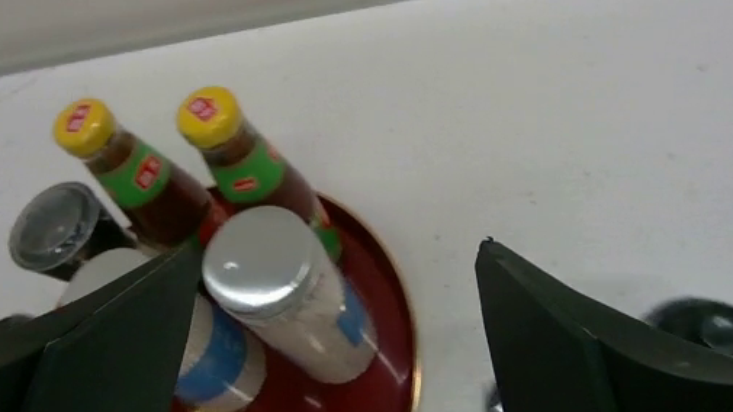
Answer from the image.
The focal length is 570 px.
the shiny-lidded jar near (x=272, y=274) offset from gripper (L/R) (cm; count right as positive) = -3
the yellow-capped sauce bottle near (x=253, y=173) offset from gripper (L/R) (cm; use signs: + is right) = -5
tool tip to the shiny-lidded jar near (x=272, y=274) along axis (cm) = 6
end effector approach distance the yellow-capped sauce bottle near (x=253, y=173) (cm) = 13
